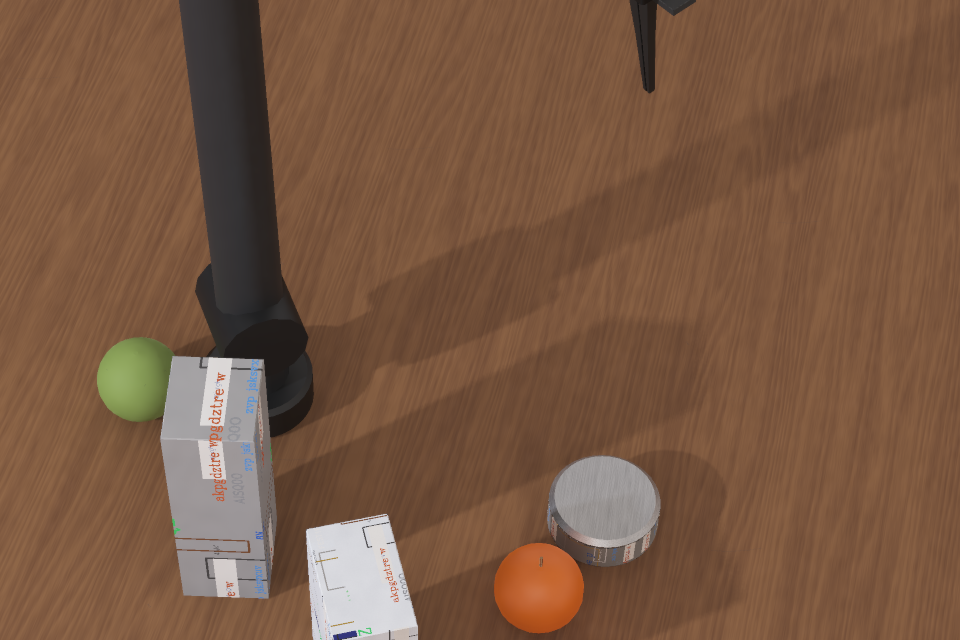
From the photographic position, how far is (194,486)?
1513 mm

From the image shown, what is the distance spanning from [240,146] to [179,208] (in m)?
0.399

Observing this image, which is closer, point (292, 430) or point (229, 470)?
point (229, 470)

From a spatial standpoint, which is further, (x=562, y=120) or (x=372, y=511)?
(x=562, y=120)

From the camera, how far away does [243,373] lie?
150.7 centimetres

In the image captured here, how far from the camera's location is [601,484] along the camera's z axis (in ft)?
5.432

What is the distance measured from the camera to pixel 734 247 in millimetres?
1858

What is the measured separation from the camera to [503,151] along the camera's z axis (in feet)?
6.308

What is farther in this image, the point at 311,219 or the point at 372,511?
the point at 311,219

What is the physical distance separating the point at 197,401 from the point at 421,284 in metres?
0.373

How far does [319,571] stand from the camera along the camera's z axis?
1.472 m

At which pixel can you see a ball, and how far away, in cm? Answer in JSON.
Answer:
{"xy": [135, 378], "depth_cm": 167.7}

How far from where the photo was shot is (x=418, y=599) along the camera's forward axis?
5.340ft

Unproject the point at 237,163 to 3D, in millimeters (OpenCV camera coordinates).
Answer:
(-167, -108, 1494)

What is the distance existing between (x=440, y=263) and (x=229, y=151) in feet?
1.264

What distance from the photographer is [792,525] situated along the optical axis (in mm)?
1679

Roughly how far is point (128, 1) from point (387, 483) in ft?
1.973

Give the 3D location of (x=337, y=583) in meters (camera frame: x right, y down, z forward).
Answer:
(-0.096, 0.178, 1.467)
